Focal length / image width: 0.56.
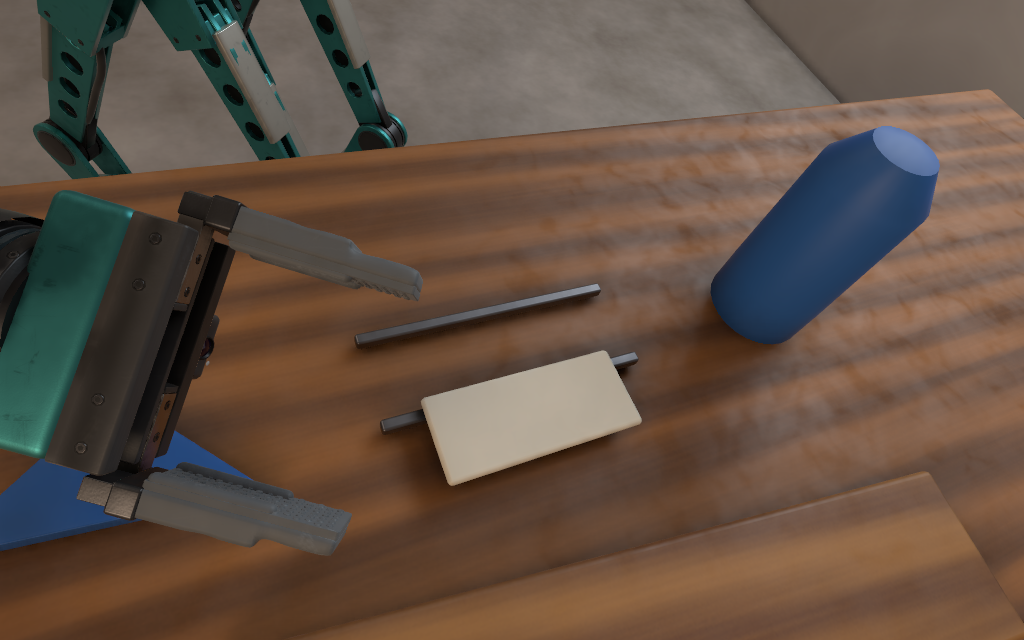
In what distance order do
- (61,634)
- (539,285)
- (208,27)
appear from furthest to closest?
(208,27)
(539,285)
(61,634)

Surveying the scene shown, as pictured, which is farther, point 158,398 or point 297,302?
point 297,302

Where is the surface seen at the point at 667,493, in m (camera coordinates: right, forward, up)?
(0.097, 0.367, -0.109)

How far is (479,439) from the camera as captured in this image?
1.112 ft

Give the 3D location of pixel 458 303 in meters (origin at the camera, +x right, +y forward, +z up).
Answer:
(-0.037, 0.410, 0.012)

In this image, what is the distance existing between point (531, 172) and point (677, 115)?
165.2 cm

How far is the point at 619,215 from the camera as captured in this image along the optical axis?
49.4 cm

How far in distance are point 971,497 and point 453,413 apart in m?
0.373

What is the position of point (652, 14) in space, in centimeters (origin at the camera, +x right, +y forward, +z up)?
(54.9, 229.2, 119.5)

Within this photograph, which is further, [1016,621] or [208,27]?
[208,27]

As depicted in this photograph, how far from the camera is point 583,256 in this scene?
460 mm

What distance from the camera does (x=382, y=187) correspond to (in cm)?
45.3

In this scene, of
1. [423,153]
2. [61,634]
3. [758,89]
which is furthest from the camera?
[758,89]

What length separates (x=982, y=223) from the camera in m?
0.604

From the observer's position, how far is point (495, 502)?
1.117ft

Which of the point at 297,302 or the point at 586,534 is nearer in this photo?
the point at 586,534

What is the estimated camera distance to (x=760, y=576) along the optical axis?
319 millimetres

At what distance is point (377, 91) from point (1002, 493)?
0.899m

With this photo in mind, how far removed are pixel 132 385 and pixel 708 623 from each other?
286mm

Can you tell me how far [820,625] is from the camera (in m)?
0.312

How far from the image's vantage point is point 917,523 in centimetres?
35.9

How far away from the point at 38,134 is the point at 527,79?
138.1 centimetres

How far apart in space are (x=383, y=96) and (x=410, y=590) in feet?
5.331
